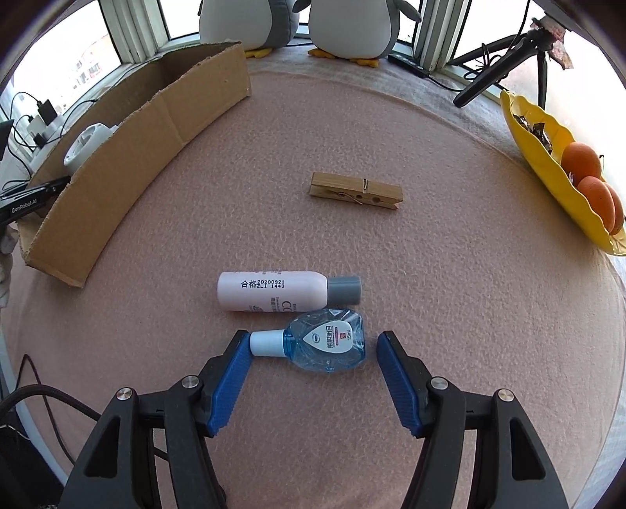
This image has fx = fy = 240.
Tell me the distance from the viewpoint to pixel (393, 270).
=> ~5.4 inches.
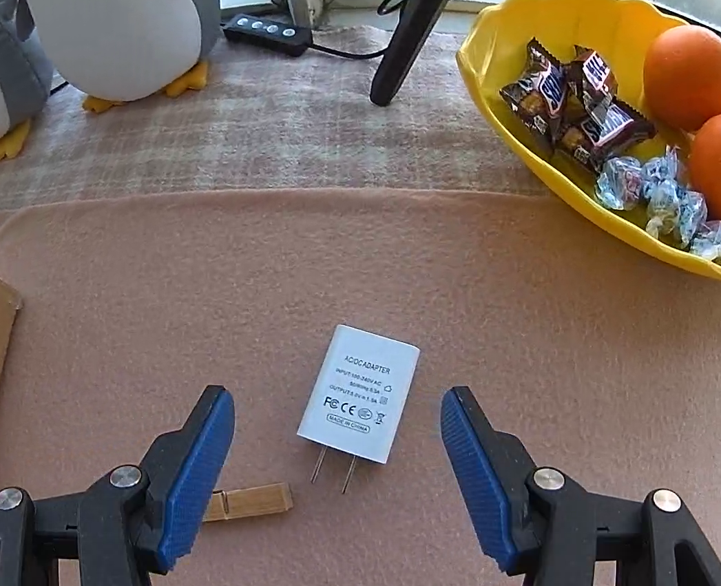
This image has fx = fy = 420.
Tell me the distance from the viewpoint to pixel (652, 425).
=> ~6.4 inches.
